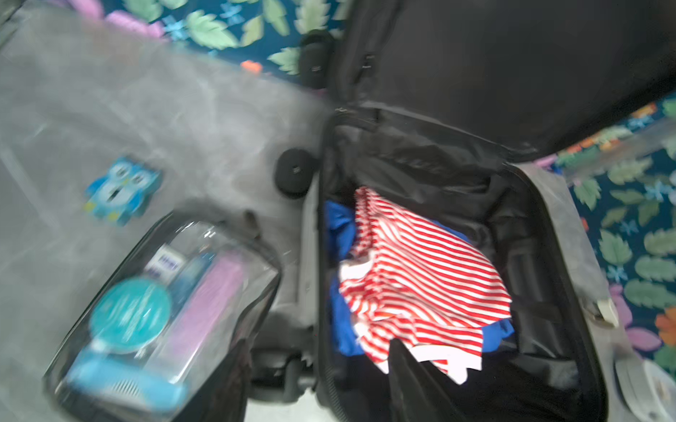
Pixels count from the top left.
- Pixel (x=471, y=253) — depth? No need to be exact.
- Approx. 35 cm
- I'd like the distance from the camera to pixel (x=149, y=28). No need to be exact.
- Approx. 39 cm
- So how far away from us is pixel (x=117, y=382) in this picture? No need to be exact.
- Approx. 20 cm
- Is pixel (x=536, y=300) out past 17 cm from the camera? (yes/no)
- Yes
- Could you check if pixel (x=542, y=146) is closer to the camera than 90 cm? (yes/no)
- Yes
